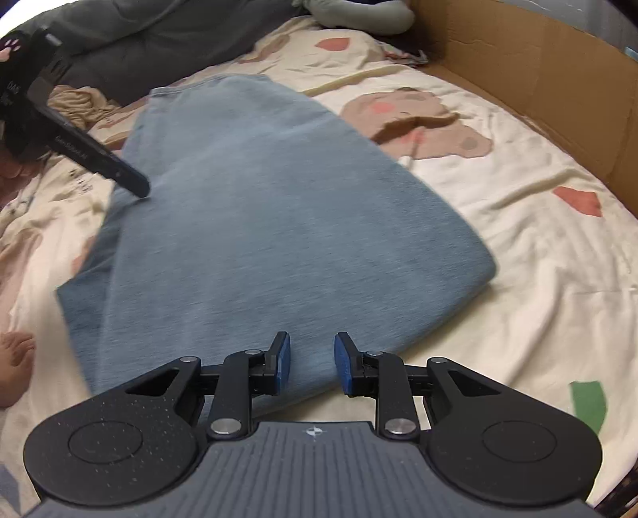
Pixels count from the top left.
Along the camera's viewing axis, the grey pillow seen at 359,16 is 48.5 cm out.
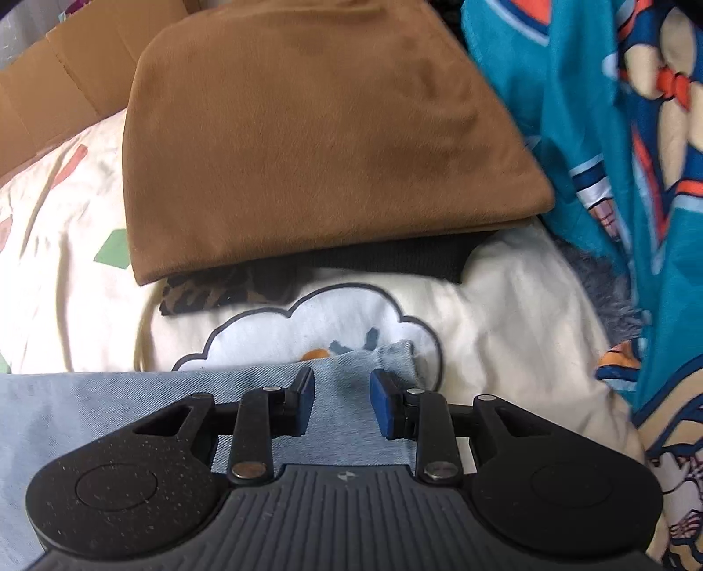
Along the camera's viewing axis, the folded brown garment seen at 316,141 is 17.0 cm out.
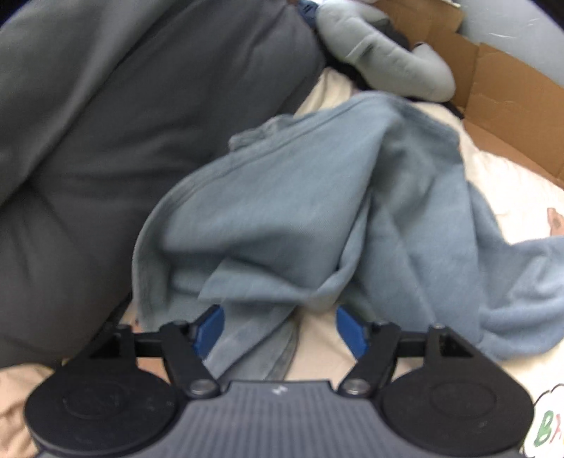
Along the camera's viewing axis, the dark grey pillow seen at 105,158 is 20.5 cm out.
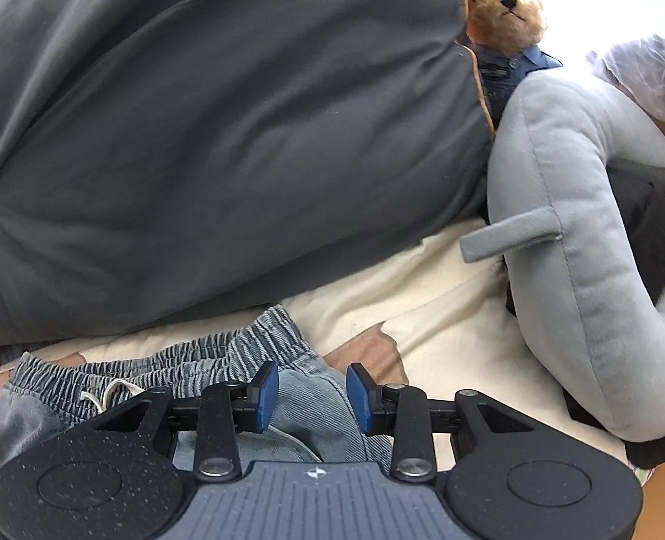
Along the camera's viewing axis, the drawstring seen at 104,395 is 20.6 cm out.
